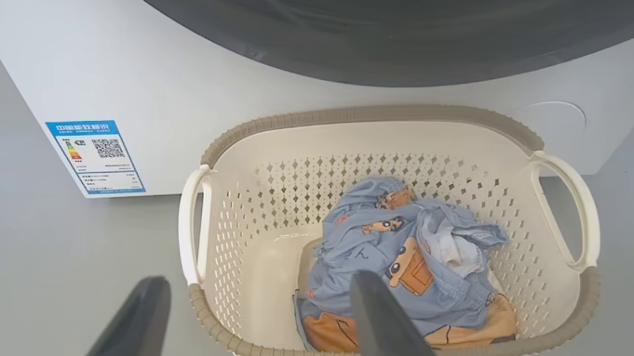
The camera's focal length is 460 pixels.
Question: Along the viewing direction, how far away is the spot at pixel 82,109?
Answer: From the lens, the spot at pixel 82,109 is about 39.0 cm away.

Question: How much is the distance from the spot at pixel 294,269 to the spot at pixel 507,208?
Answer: Going straight from the spot at pixel 294,269 to the spot at pixel 507,208 covers 20.5 cm.

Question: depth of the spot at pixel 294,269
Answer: Looking through the camera, the spot at pixel 294,269 is about 46.3 cm away.

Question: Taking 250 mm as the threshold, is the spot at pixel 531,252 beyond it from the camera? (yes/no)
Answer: yes

